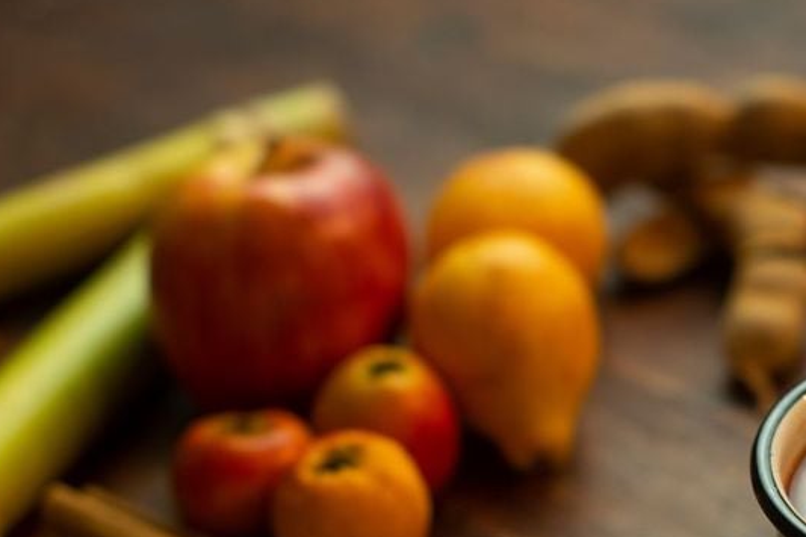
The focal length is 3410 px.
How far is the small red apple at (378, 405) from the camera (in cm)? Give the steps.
Edges: (323, 384), (460, 455)
True size ≈ 4.1 cm
Apparent size = √((460 − 323)² + (455 − 384)²) = 154 px
Depth = focal length × true size ÷ apparent size = 3410 × 4.1 ÷ 154 = 90.8 cm
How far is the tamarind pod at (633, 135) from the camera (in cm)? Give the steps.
Edges: (555, 147), (730, 114)
True size ≈ 5.3 cm
Apparent size = √((730 − 555)² + (147 − 114)²) = 178 px
Depth = focal length × true size ÷ apparent size = 3410 × 5.3 ÷ 178 = 101.5 cm
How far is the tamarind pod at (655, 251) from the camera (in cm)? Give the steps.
Edges: (616, 246), (709, 246)
True size ≈ 2.8 cm
Apparent size = 709 − 616 = 93 px
Depth = focal length × true size ÷ apparent size = 3410 × 2.8 ÷ 93 = 102.7 cm
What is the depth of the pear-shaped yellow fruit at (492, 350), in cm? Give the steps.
Edges: (512, 231), (512, 465)
True size ≈ 6.3 cm
Apparent size = 465 − 231 = 234 px
Depth = focal length × true size ÷ apparent size = 3410 × 6.3 ÷ 234 = 91.8 cm
